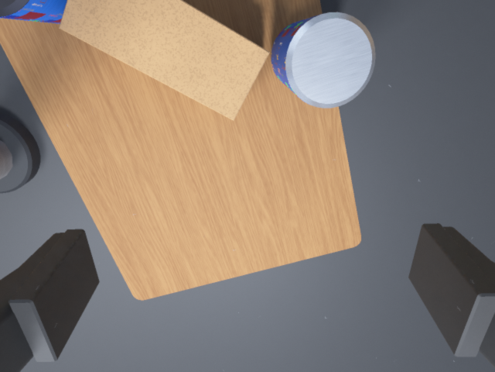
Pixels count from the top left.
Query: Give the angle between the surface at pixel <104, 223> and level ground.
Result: 0 deg.
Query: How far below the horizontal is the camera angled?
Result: 67 deg.
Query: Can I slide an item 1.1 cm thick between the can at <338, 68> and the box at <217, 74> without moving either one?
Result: No.
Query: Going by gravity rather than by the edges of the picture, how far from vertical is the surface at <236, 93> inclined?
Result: 90 deg.
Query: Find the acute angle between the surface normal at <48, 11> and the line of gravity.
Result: 90 deg.
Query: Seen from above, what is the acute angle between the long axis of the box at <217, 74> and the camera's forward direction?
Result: 57 deg.
